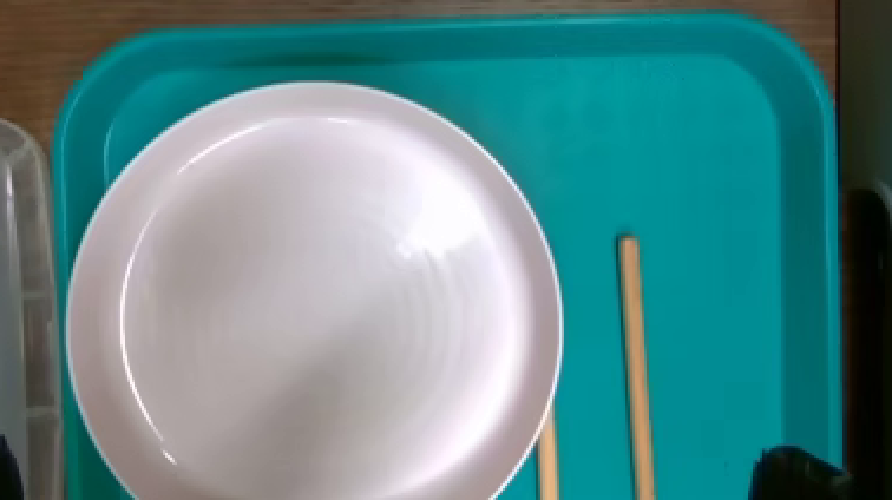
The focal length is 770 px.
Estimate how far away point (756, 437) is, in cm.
31.2
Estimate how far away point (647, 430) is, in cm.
31.0
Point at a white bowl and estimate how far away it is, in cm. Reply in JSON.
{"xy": [315, 321], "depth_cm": 30.5}
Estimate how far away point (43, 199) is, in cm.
29.7
